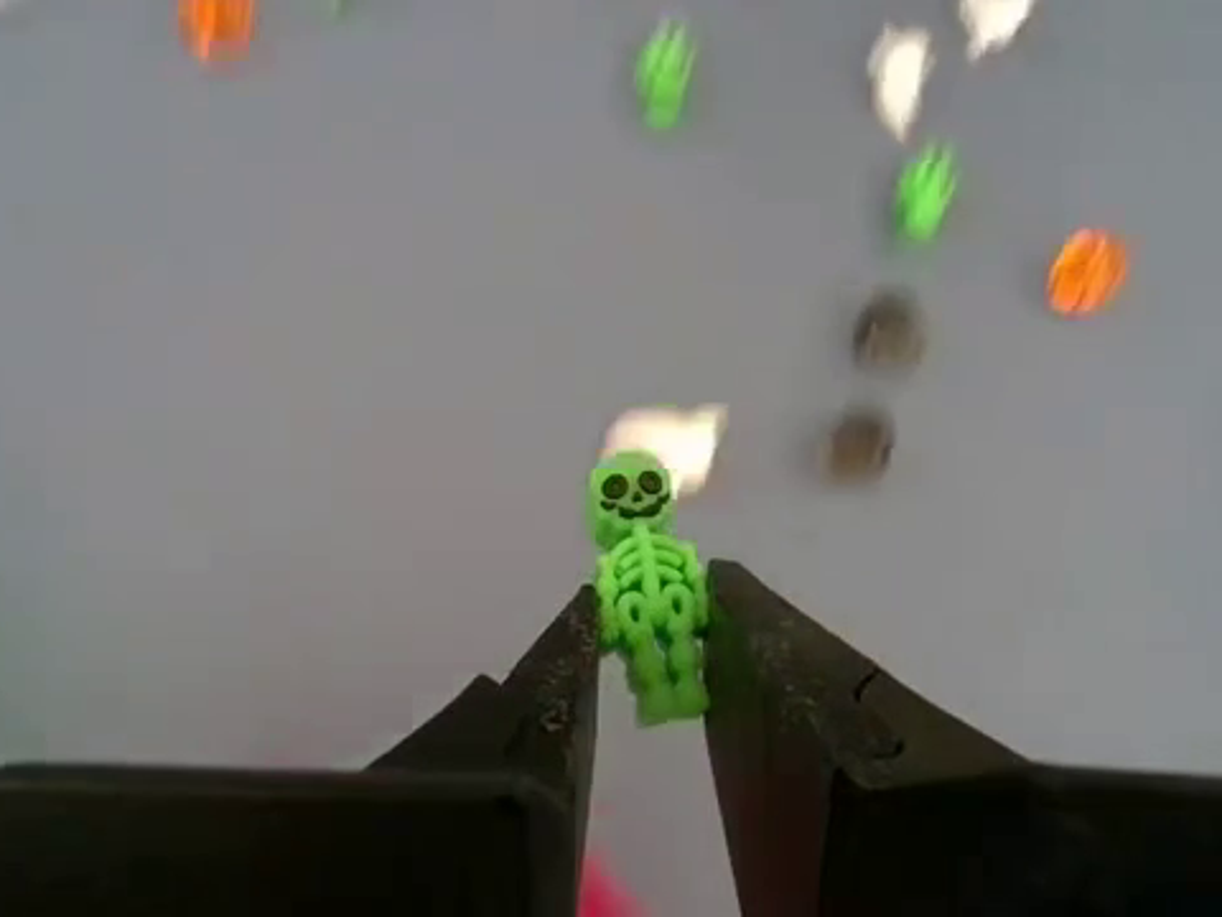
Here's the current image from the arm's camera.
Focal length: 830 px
**Does the orange pumpkin at pixel 1090,263 have a width larger than 0.4 in?**
Yes

